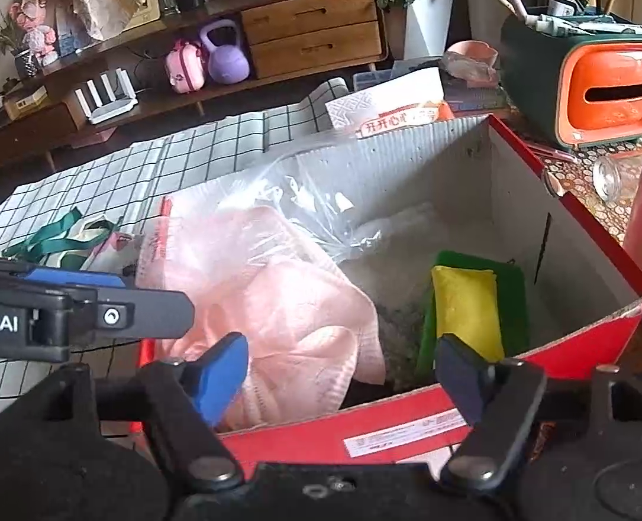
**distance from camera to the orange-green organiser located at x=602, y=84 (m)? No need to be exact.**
Maybe 0.37 m.

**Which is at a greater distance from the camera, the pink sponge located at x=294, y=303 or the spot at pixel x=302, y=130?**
That would be the spot at pixel x=302, y=130.

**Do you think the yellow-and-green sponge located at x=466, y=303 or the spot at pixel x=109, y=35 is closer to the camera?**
Closer: the yellow-and-green sponge located at x=466, y=303

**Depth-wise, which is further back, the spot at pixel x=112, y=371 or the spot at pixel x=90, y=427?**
It would be the spot at pixel x=112, y=371.

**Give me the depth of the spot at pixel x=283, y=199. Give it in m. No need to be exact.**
About 0.36 m from the camera.

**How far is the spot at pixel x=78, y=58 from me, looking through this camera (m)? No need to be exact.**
It's about 1.55 m away.

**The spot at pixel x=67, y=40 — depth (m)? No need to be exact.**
About 1.64 m from the camera.

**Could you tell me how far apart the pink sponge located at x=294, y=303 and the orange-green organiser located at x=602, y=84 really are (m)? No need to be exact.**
Looks like 0.40 m.

